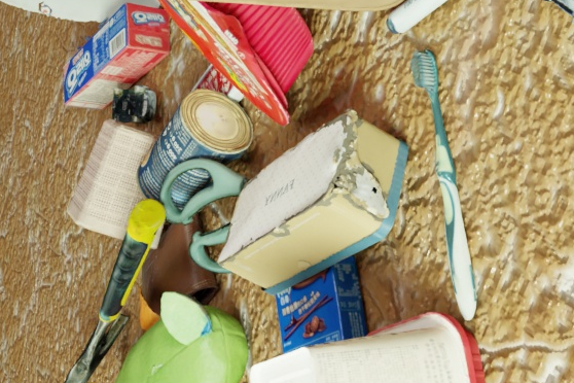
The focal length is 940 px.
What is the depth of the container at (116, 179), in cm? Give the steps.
Opposite edges: (137, 128), (93, 231)
Real span across the line of sight ≈ 11.8 cm
Span in the image = √((137 - 93)² + (231 - 128)²) = 112 px
Distance from the camera = focal length × real span / span in the image = 940 × 11.8 / 112 = 99.0 cm
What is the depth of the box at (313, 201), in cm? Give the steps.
Opposite edges: (219, 263), (408, 147)
Real span across the line of sight ≈ 16.8 cm
Span in the image = √((408 - 219)² + (263 - 147)²) = 222 px
Distance from the camera = focal length × real span / span in the image = 940 × 16.8 / 222 = 71.1 cm
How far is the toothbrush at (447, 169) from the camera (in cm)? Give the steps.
Opposite edges: (421, 51), (469, 321)
Real span across the line of sight ≈ 18.4 cm
Span in the image = √((469 - 421)² + (321 - 51)²) = 274 px
Distance from the camera = focal length × real span / span in the image = 940 × 18.4 / 274 = 63.1 cm
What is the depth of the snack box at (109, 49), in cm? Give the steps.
Opposite edges: (63, 102), (165, 13)
Real span across the line of sight ≈ 16.0 cm
Span in the image = √((165 - 63)² + (102 - 13)²) = 135 px
Distance from the camera = focal length × real span / span in the image = 940 × 16.0 / 135 = 111.4 cm
